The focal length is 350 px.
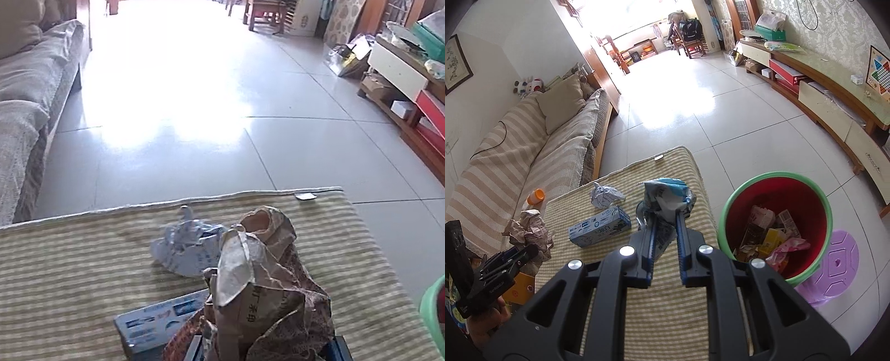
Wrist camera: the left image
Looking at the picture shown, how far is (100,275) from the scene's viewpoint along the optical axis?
338 millimetres

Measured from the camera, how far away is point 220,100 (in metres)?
1.676

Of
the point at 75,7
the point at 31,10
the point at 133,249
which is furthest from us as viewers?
the point at 75,7

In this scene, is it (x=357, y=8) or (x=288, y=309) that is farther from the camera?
(x=357, y=8)

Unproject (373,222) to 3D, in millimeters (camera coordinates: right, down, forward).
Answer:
(505, 129, 1106)

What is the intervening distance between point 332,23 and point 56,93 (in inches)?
97.79

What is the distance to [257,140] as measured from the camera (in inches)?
55.88

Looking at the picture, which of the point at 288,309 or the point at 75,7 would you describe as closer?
the point at 288,309

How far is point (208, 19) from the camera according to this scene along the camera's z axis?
10.030 ft

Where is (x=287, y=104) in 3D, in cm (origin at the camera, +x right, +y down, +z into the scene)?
(31.0, -38.7, 172.0)

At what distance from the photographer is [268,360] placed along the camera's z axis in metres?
0.090

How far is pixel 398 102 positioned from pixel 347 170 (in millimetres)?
608

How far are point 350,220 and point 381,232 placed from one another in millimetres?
742

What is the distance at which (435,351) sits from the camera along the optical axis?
28.8 cm

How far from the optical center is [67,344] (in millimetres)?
275

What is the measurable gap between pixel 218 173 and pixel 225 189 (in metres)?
0.086

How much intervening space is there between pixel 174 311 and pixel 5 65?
1.163 meters

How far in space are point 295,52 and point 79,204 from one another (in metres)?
1.990

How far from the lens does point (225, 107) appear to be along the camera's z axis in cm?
163.0

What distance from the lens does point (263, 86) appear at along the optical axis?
1867 millimetres

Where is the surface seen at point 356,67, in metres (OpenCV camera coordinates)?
(0.828, -0.775, 2.110)

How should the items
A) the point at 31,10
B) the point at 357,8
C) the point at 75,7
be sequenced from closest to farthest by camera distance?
the point at 31,10, the point at 75,7, the point at 357,8

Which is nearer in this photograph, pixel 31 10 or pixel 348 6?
pixel 31 10
